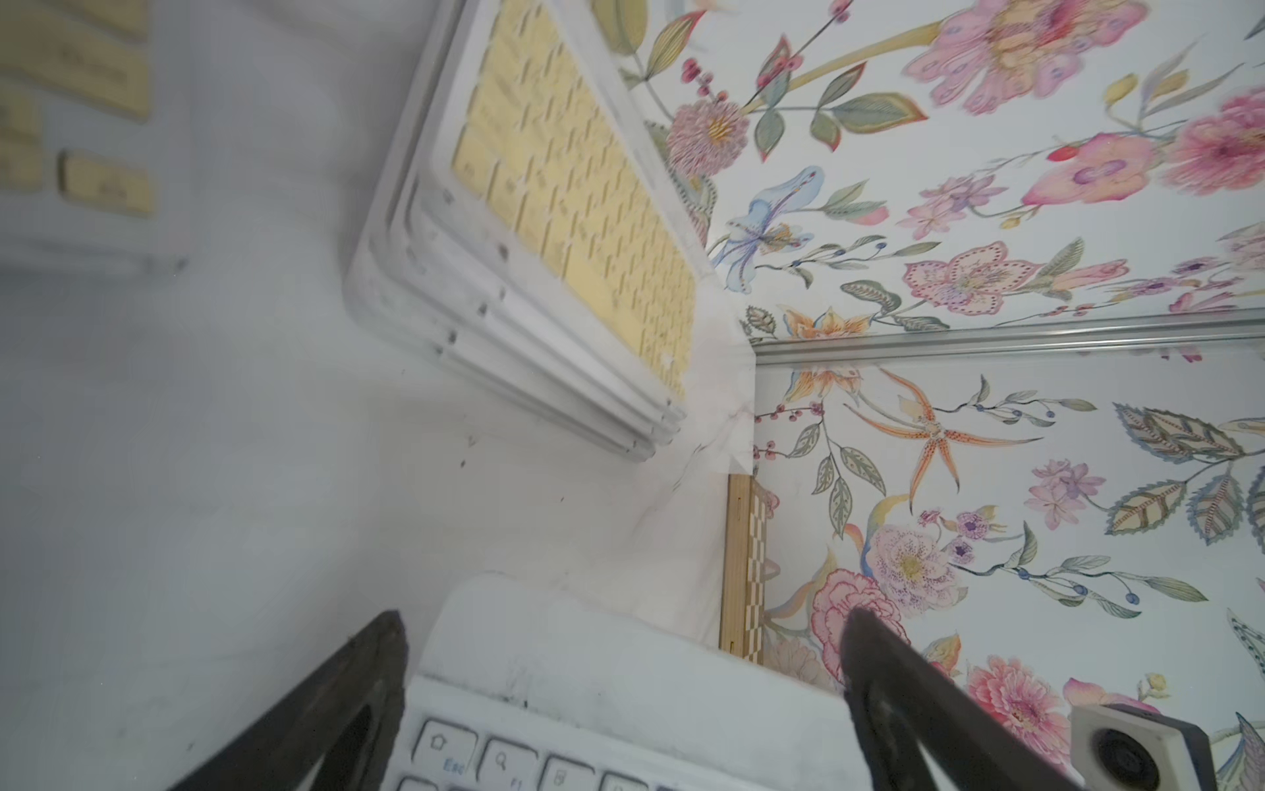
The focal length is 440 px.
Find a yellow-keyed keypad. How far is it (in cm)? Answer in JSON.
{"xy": [537, 160], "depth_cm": 18.0}
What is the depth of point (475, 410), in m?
0.195
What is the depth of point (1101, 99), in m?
0.371
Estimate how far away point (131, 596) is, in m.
0.101
